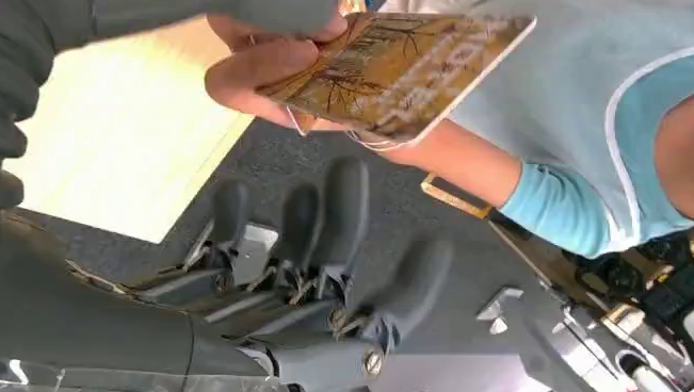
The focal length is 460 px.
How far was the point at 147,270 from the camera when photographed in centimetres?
158.3

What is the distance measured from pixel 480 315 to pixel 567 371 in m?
0.64

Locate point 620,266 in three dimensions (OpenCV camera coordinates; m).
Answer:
(1.051, 0.273, 1.769)

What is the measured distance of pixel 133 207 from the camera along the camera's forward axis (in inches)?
20.31

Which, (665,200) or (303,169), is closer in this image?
(665,200)

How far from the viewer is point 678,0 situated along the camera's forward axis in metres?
0.57

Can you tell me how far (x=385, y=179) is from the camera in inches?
75.73

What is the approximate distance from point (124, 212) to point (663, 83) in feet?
2.08

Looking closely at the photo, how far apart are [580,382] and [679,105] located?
2826 millimetres

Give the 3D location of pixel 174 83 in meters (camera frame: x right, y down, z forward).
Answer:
(-0.170, -0.111, 0.453)

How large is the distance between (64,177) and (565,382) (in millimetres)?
3140

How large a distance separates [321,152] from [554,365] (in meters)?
2.26

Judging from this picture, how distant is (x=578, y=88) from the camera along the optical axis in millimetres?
586

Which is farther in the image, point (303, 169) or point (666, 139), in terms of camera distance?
point (303, 169)

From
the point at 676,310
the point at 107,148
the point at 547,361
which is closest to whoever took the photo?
the point at 107,148

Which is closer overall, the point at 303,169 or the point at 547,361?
the point at 303,169

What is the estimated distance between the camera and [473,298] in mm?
3053

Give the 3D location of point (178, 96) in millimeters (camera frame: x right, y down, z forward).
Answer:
(-170, -100, 463)

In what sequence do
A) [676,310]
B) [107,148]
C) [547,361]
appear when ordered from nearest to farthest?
[107,148]
[676,310]
[547,361]

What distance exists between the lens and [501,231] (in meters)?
2.58

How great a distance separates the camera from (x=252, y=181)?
157.7 cm

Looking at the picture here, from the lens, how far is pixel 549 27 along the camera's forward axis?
2.060 ft

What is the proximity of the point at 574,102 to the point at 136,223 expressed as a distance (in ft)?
1.82
